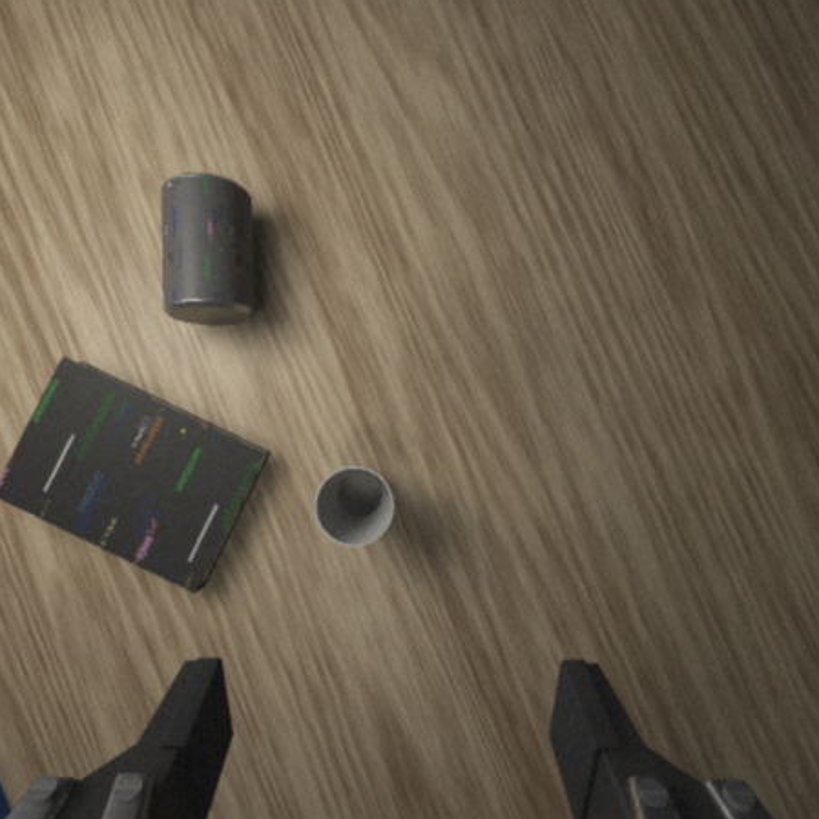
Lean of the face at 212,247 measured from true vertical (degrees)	67
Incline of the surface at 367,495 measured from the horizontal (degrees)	0
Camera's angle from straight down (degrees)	4
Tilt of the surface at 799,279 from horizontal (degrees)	0
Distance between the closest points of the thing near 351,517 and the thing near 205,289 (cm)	16
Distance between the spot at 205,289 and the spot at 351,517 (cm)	23
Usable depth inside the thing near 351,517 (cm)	8
